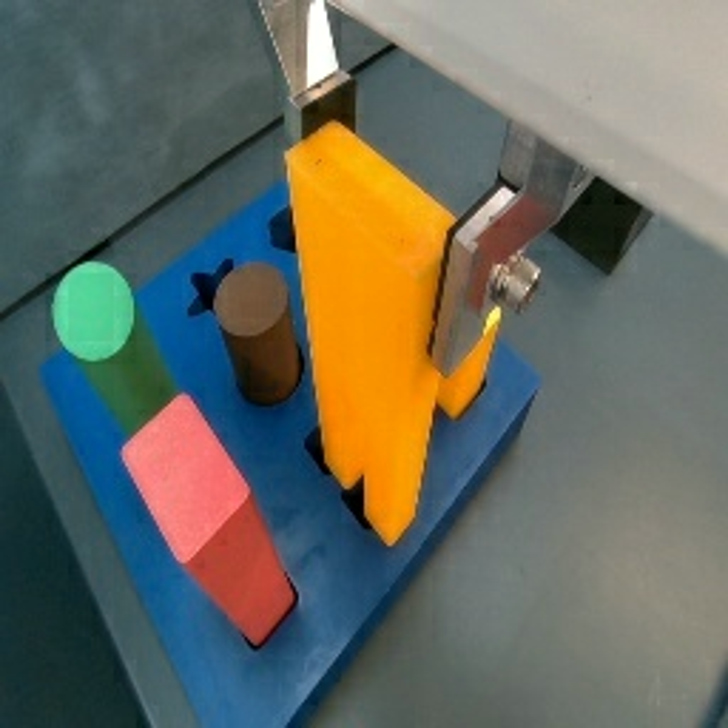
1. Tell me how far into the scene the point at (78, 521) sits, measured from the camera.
11.6 inches, roughly.
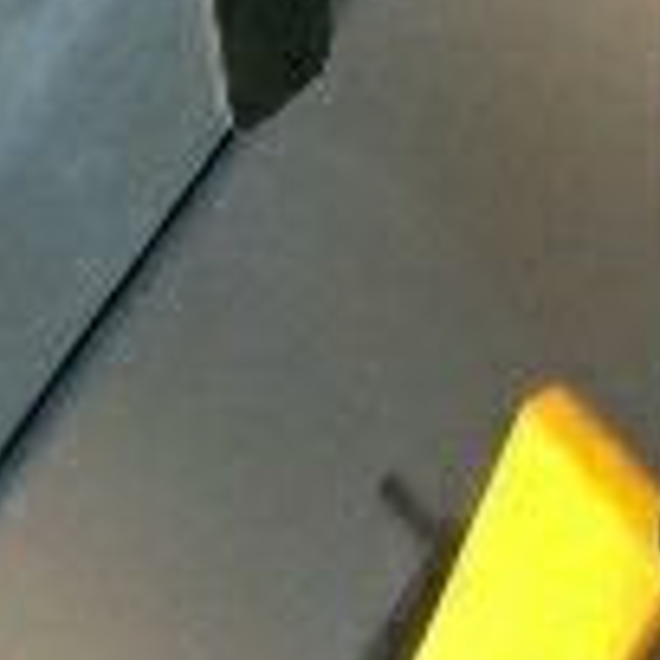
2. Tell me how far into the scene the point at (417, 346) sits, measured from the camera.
15.8 inches, roughly.
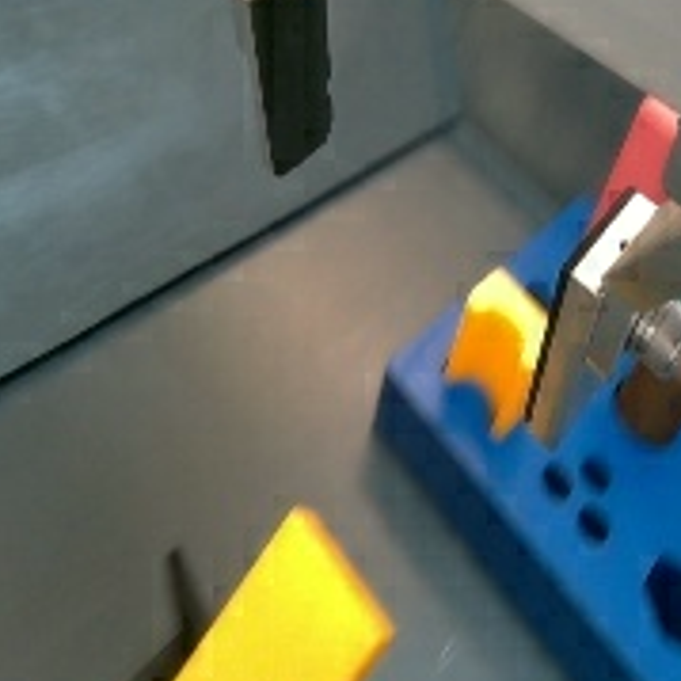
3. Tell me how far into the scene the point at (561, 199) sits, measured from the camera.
21.4 inches, roughly.
